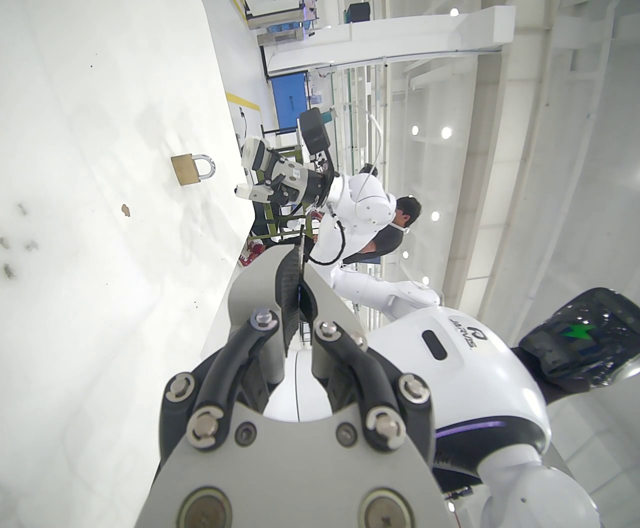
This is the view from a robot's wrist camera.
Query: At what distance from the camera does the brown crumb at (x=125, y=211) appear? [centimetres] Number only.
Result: 26.2
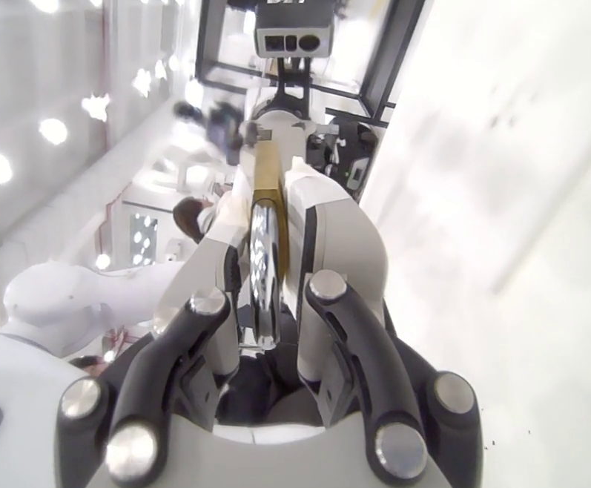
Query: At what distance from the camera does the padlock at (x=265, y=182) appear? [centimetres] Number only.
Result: 11.3
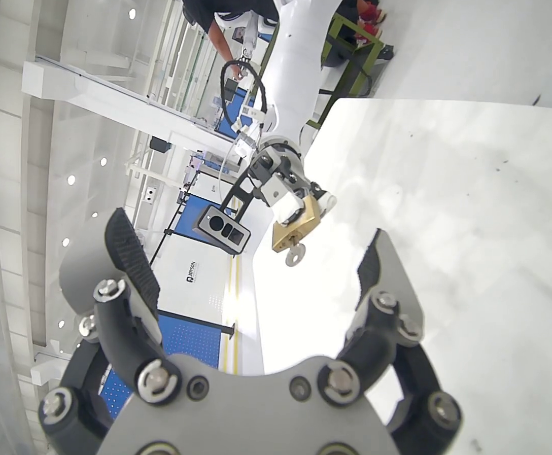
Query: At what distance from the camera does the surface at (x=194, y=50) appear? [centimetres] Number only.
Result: 430.4
